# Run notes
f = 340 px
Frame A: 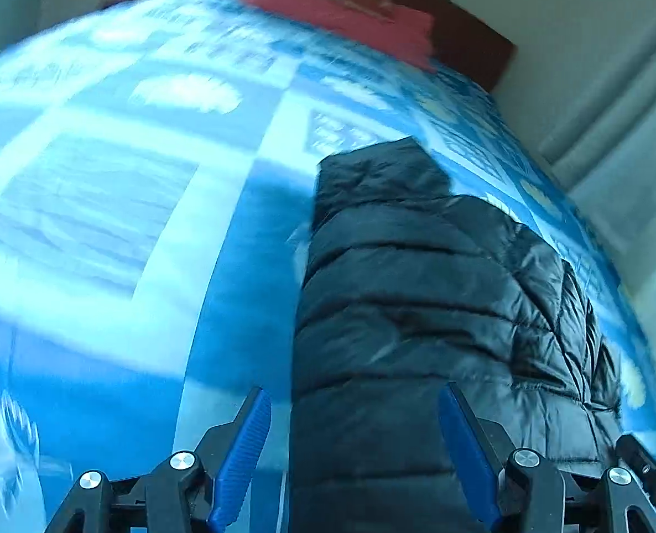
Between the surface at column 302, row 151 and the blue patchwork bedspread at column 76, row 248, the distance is 0.247 m.
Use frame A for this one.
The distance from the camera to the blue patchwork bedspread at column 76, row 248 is 0.175 m.
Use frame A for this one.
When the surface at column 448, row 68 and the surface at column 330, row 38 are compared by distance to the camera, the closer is the surface at column 330, row 38.
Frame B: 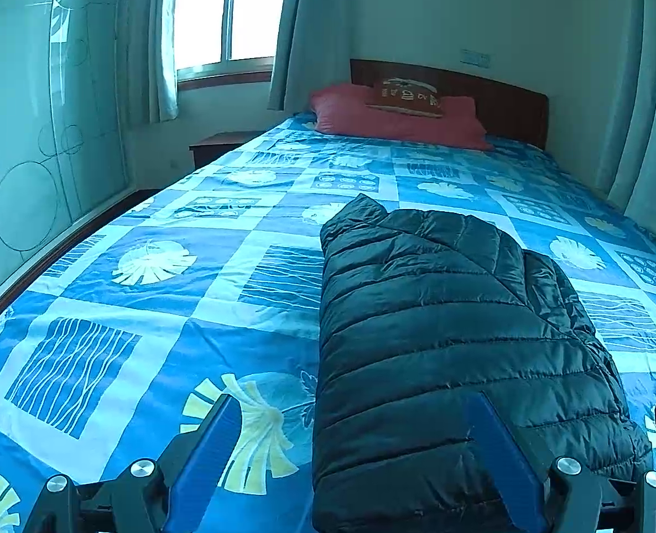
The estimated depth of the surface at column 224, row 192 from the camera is 0.733 m.
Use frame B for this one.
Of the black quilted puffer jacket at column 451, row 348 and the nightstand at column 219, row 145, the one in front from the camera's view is the black quilted puffer jacket.
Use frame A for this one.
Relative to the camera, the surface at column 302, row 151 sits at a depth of 0.352 m.
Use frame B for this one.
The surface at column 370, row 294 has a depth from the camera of 0.282 m.
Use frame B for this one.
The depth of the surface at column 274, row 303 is 0.392 m.
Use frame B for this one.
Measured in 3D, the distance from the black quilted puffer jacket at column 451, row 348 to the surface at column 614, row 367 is 0.152 m.
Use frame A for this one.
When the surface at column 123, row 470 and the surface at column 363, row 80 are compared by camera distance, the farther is the surface at column 363, row 80.
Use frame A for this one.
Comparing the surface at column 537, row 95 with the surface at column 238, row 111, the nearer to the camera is the surface at column 238, row 111.
